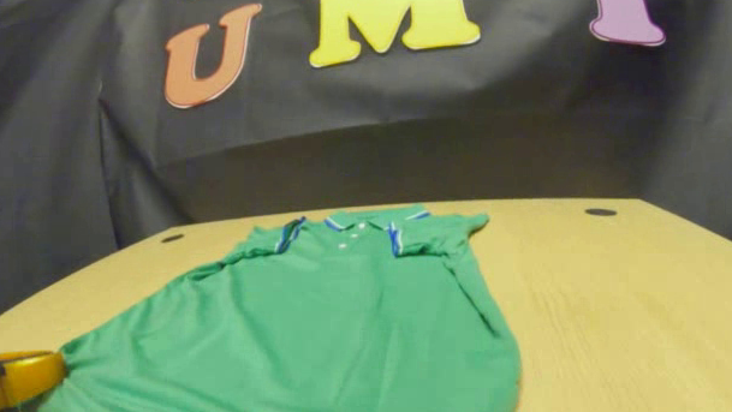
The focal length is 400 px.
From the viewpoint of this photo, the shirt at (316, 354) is 25 cm away.
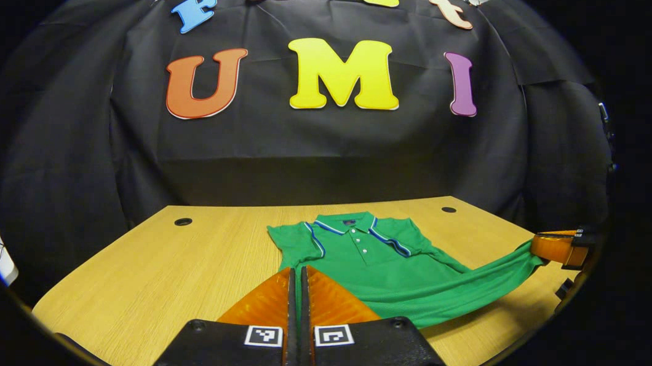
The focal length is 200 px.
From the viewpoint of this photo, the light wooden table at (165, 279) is 21 cm away.
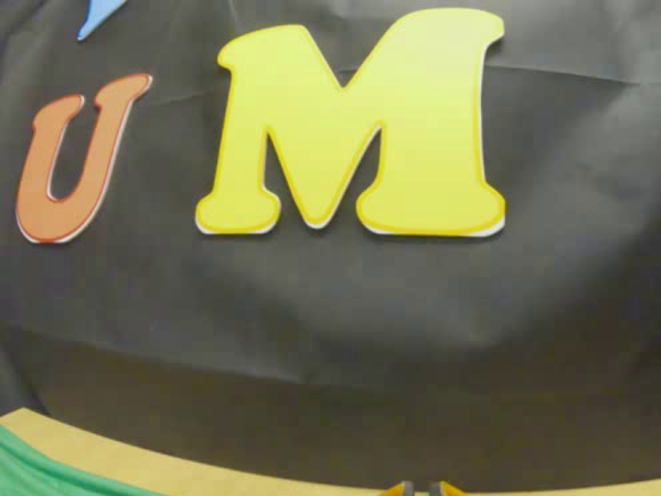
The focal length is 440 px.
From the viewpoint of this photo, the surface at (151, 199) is 52 cm away.
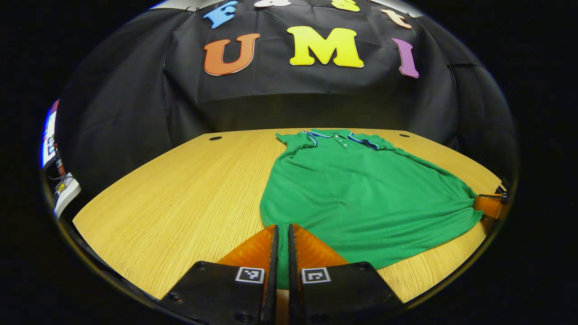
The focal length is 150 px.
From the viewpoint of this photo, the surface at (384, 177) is 22 cm away.
